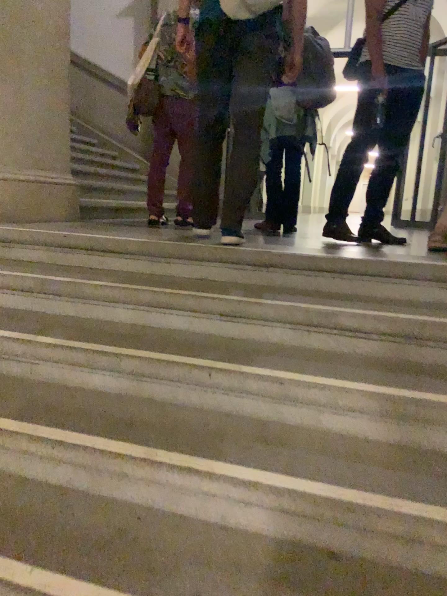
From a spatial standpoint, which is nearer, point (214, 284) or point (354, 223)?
point (214, 284)

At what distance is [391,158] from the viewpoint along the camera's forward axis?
2.90 meters

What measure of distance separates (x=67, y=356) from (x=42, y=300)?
39 centimetres

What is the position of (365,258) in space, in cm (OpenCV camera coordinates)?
(61, -14, 211)

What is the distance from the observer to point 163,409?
155 centimetres

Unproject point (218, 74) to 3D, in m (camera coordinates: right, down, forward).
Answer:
(-0.02, -1.03, 2.33)

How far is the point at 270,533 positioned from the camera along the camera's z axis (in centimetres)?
122

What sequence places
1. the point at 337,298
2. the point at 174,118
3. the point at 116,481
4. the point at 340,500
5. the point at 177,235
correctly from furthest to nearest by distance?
the point at 174,118 → the point at 177,235 → the point at 337,298 → the point at 116,481 → the point at 340,500

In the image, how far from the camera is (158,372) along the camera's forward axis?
1.62 metres

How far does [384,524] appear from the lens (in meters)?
1.14

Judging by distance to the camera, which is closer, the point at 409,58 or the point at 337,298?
the point at 337,298

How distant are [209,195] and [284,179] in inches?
49.4

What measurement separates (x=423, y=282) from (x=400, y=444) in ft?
2.46

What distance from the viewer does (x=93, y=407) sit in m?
1.54

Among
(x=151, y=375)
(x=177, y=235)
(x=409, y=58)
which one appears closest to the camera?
(x=151, y=375)

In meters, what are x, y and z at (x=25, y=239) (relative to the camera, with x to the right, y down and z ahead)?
(-0.99, -0.26, 2.46)

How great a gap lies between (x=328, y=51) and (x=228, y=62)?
116 cm

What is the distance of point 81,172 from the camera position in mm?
4676

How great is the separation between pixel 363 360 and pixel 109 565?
0.96 metres

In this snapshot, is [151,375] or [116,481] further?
[151,375]

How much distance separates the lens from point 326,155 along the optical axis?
2.87m

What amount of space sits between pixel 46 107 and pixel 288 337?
2.27 metres

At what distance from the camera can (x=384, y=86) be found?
269 cm
